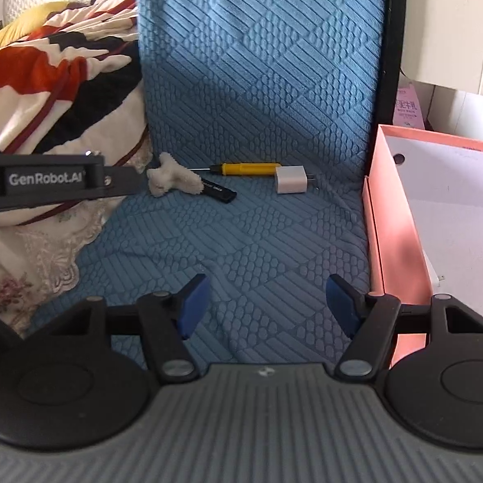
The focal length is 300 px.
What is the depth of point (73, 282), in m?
0.305
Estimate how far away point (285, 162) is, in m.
0.477
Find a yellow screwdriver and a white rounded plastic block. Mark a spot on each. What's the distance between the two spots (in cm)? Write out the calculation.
Yellow screwdriver: at (245, 169), depth ≈ 47.1 cm
White rounded plastic block: at (290, 177), depth ≈ 43.3 cm
Gap across the image ≈ 7.0 cm
Depth gap = 47.1 − 43.3 = 3.8 cm
Straight-line distance = √(gap across the image² + depth gap²) = √(7.0² + 3.8²) = 8.0 cm
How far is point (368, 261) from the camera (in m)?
0.346
